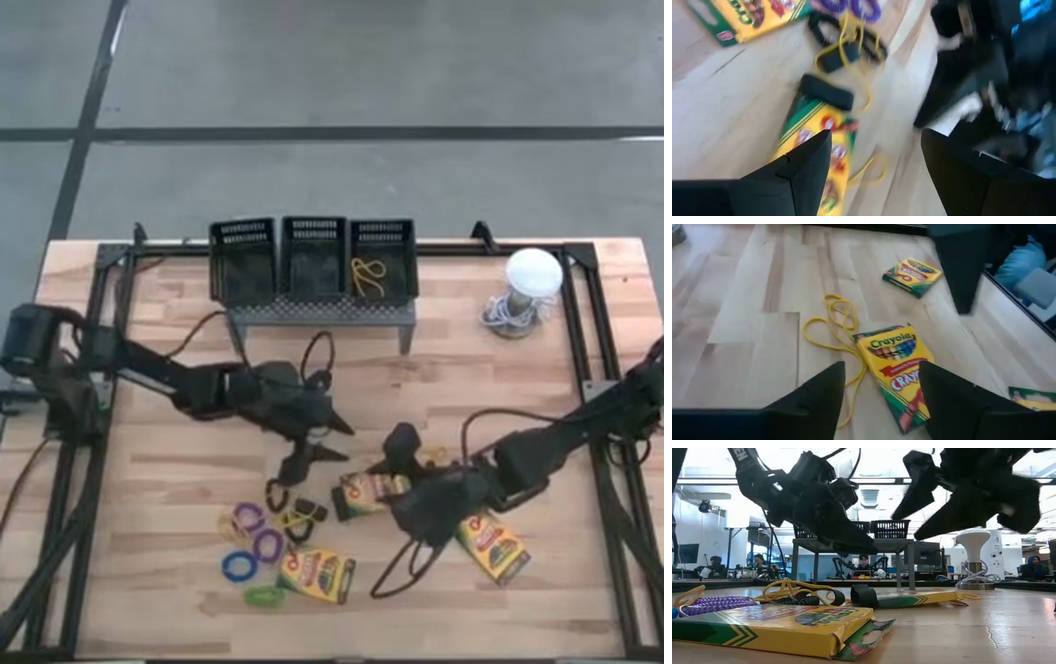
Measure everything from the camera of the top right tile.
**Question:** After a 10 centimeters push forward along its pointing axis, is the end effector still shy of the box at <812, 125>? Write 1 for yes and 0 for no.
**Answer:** 0

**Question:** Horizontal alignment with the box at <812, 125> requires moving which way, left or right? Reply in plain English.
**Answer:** left

